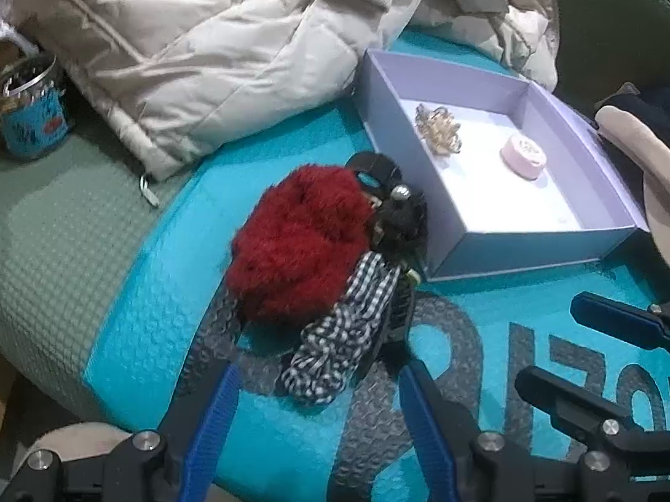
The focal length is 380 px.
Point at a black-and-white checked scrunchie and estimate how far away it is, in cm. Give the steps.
Position in the image: (333, 344)
Edges: (323, 317), (369, 347)
Size in the image = √((369 - 323)² + (347 - 317)²) = 55 px
Physical size ≈ 3.0 cm
Distance from the camera = focal length × physical size / size in the image = 380 × 3.0 / 55 = 20.7 cm
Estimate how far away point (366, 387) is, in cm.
21.1
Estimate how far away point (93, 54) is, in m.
0.247
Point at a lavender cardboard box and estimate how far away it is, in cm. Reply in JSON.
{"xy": [565, 196], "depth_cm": 35.2}
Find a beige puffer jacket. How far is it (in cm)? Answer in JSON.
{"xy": [207, 5], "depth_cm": 26.2}
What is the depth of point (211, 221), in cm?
25.9
